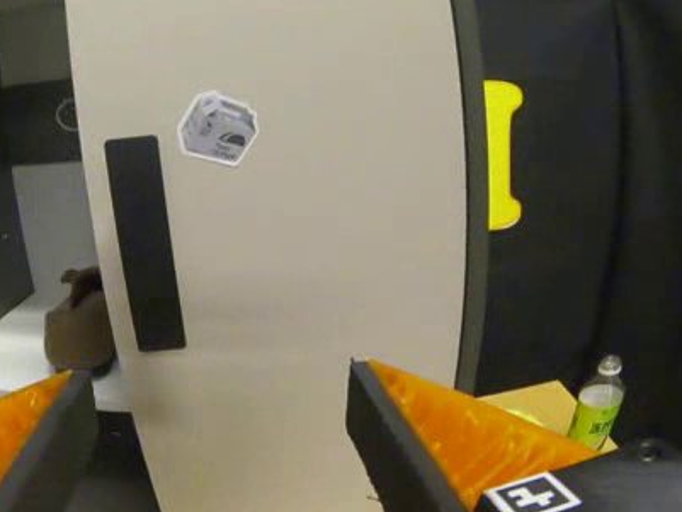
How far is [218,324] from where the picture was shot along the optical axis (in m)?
0.37

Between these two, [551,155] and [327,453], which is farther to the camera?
[551,155]

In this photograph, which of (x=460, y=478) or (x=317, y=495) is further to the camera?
(x=317, y=495)

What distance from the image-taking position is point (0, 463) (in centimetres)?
9.1

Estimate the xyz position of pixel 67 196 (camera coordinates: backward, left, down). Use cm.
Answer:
(-65.9, 36.2, -8.0)

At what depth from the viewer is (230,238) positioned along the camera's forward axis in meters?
0.35

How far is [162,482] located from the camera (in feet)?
1.35

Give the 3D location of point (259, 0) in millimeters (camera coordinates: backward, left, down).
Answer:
(-298, 45, -176)

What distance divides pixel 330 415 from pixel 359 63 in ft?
0.99

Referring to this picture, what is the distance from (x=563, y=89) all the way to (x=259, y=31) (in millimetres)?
935

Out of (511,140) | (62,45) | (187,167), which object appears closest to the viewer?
(187,167)

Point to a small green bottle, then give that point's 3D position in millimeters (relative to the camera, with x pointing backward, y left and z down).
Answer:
(599, 398), at (-686, -367, 242)

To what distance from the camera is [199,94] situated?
30.5cm

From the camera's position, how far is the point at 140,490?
1.836 ft

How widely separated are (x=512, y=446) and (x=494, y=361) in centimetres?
119.6

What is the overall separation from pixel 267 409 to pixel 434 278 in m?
0.17

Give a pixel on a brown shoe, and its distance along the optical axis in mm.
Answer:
[80,327], 468 mm

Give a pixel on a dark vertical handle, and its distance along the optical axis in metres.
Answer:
(145, 244), 0.323 metres

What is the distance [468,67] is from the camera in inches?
13.91

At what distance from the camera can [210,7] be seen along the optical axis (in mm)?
288
